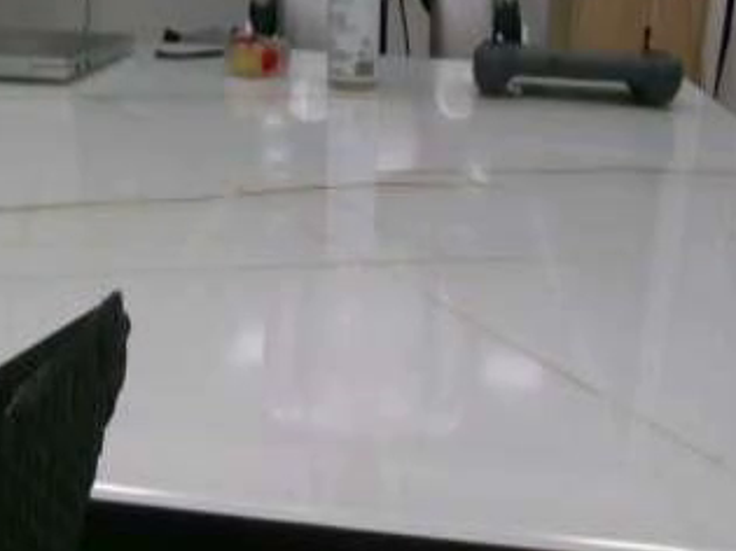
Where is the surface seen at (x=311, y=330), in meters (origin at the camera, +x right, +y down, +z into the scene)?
(-0.025, 0.019, 0.339)

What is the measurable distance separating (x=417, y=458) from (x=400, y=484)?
0.014 m

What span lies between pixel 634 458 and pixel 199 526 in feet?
0.497

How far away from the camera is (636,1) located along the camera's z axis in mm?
2093

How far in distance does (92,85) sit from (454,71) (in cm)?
39.5

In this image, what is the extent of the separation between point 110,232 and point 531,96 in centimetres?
47.8

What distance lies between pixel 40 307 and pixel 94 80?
1.475 feet

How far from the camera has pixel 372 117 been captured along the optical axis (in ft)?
2.205

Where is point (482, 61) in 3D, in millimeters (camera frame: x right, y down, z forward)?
(114, -158, 751)

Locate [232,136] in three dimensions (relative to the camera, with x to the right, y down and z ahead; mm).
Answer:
(-106, -82, 598)

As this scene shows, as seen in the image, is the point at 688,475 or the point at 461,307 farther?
the point at 461,307

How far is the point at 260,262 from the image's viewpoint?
39.6 centimetres

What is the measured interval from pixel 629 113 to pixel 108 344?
0.679 m

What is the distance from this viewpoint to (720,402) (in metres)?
0.296

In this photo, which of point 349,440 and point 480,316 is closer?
point 349,440

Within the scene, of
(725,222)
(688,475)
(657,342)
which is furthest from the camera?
(725,222)

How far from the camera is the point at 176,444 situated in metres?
0.264

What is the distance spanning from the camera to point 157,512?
0.796 ft

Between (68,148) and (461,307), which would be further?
(68,148)

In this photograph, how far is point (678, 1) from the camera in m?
2.081

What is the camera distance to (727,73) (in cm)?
196.9

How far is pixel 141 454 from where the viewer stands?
258mm

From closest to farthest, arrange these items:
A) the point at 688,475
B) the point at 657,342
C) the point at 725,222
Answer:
the point at 688,475 < the point at 657,342 < the point at 725,222
